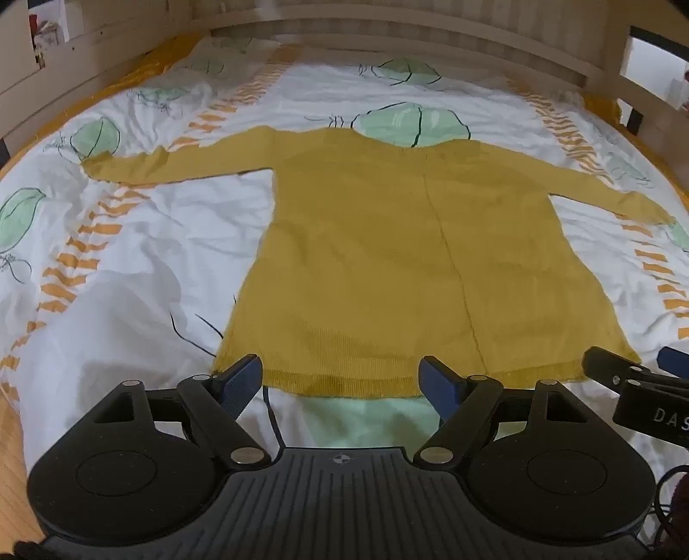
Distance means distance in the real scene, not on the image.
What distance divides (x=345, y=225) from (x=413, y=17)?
3.659 feet

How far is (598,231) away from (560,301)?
0.677 ft

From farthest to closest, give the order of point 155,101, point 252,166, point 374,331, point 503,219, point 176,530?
point 155,101 > point 252,166 > point 503,219 > point 374,331 > point 176,530

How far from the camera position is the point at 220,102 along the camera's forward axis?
61.8 centimetres

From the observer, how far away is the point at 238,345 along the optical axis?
9.38 inches

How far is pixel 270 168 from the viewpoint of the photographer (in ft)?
1.351

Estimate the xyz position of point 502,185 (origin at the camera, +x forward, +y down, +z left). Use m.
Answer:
(0.396, -0.146, -0.229)

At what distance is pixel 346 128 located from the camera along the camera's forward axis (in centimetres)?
51.1

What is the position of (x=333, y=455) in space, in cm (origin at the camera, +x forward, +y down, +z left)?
(6.2, 3.6, 0.2)

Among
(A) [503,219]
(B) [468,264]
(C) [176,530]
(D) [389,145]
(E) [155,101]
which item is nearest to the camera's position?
(C) [176,530]

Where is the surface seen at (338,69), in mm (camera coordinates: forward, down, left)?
(802, -660, 9)

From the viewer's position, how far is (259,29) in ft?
3.109

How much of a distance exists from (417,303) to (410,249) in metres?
0.068

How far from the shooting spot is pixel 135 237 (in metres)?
0.296

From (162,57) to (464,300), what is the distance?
1.148m

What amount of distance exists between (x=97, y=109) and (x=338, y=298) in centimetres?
69.6

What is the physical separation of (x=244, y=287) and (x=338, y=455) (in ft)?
0.756

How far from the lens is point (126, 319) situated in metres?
0.203

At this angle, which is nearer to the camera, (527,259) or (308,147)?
(527,259)

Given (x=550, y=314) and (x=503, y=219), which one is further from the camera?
(x=503, y=219)

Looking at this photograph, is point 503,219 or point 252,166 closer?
point 503,219

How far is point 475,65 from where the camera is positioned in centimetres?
90.3

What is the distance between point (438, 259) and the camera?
305 millimetres
